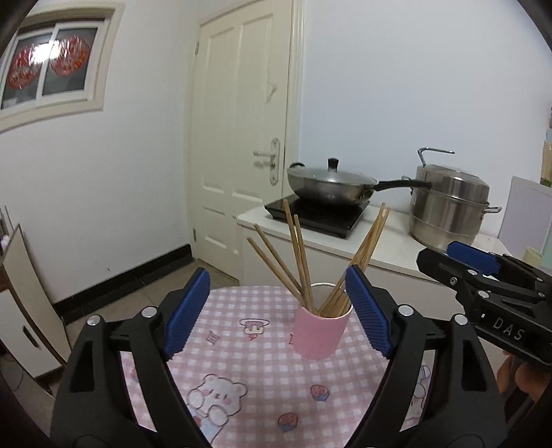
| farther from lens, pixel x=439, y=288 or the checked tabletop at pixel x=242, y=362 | pixel x=439, y=288 |
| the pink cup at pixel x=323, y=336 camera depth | 10.0 inches |
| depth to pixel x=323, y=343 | 10.2 inches |
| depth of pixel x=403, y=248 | 20.0 inches |
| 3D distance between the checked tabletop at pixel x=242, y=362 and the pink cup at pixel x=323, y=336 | 5.2 inches |
